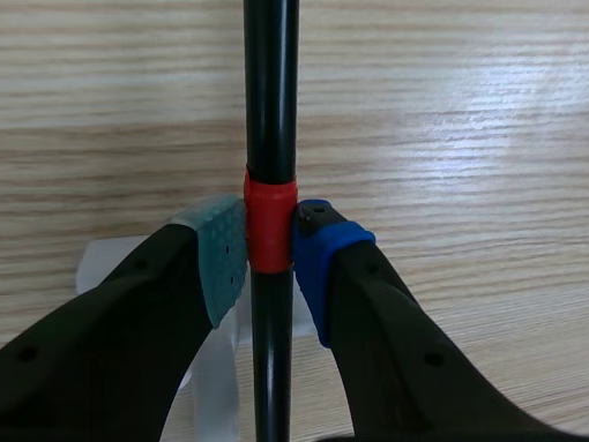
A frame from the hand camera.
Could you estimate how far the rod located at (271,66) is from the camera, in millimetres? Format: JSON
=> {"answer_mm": 94}
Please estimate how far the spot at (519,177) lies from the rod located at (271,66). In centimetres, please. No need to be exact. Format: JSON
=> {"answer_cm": 13}
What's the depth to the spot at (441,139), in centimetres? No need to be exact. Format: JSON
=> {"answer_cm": 16}
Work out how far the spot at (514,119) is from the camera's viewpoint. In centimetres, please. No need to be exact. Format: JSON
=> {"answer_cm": 17}
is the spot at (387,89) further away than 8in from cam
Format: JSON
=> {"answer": false}
